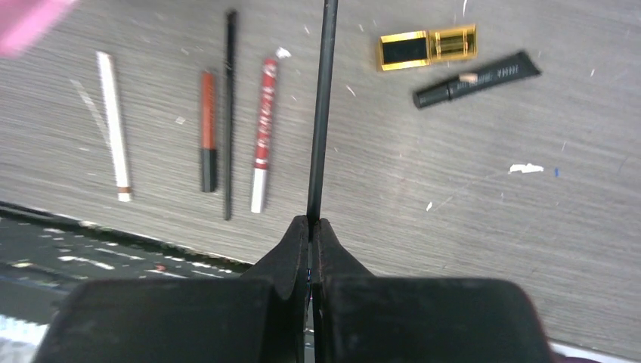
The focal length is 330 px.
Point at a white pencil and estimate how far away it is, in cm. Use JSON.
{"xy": [105, 60], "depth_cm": 27.4}
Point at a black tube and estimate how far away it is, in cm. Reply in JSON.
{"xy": [515, 67], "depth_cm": 25.6}
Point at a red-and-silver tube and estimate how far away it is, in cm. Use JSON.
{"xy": [263, 139], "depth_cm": 27.8}
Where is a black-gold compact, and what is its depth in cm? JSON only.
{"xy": [419, 48], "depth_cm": 25.0}
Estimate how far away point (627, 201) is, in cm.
29.2
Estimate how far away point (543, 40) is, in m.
0.268
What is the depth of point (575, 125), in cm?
28.0
